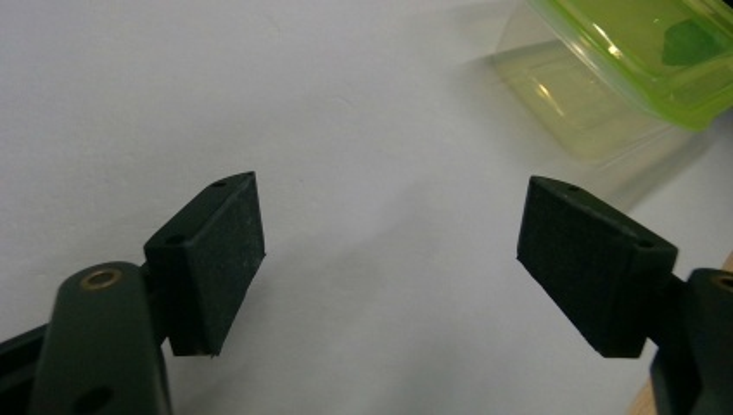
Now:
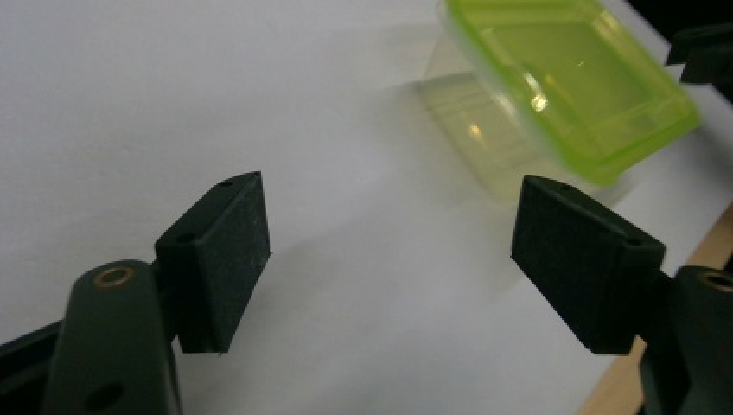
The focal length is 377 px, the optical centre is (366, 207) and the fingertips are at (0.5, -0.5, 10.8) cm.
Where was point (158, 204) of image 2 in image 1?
[164, 210]
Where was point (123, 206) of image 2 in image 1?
[130, 213]
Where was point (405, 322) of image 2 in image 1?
[431, 318]
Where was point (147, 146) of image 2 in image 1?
[153, 150]
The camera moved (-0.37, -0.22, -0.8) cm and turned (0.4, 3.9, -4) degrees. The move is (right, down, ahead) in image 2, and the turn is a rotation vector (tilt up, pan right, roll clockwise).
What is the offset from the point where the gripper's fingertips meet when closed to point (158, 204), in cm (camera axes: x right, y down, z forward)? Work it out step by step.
In image 1: (164, 210)
Lens distortion: small
Without the rotation = (164, 210) rotated by (-0.4, -3.9, 4) degrees = (130, 197)
Disparity in x = 130 - 158 = -28 px
Pixels from centre = 130 - 366 = -236 px
Depth = (focal length · move right - pixels from centre · move ahead) / disparity = (377 · (-0.37) - (-236) · (-0.8)) / (-28) = (-139.49 - 188.8) / (-28) = -328.29 / (-28) = 11.7 cm
Right of the camera = (x - centre x) · depth / focal length = (158 - 366) · 11.7 / 377 = -6.5 cm
Down from the camera = (y - centre y) · depth / focal length = (204 - 207) · 11.7 / 377 = -0.1 cm
Offset = (right, down, depth) - fingertips = (-6.5, -0.1, 11.7) - (0.5, -0.5, 10.8) = (-7.0, 0.4, 0.9) cm
If I closed now, would that point be between the fingertips? no
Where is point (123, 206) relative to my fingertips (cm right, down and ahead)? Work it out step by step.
In image 1: (130, 213)
Lens distortion: small
Without the rotation = (130, 213) rotated by (-0.4, -3.9, 4) degrees = (93, 198)
Disparity in x = 93 - 123 = -30 px
Pixels from centre = 93 - 366 = -273 px
Depth = (focal length · move right - pixels from centre · move ahead) / disparity = (377 · (-0.37) - (-273) · (-0.8)) / (-30) = (-139.49 - 218.4) / (-30) = -357.89 / (-30) = 11.9 cm
Right of the camera = (x - centre x) · depth / focal length = (123 - 366) · 11.9 / 377 = -7.7 cm
Down from the camera = (y - centre y) · depth / focal length = (206 - 207) · 11.9 / 377 = 0.0 cm
Offset = (right, down, depth) - fingertips = (-7.7, 0.0, 11.9) - (0.5, -0.5, 10.8) = (-8.2, 0.5, 1.1) cm
If I closed now, would that point be between the fingertips? no
